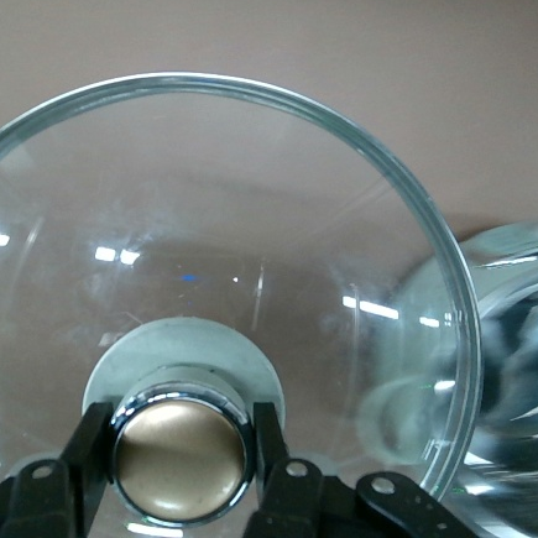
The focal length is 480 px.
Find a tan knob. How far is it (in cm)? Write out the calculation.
Location: (178, 464)
Edges: (115, 460), (244, 460)
Size in the image = 244 - 115 = 129 px
Actual size ≈ 3.7 cm
Distance from the camera = focal length × actual size / size in the image = 480 × 3.7 / 129 = 13.8 cm
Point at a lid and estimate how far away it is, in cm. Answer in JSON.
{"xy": [297, 223], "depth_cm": 39.1}
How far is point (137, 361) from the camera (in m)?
0.159
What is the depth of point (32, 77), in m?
0.444
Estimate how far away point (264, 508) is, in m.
0.094
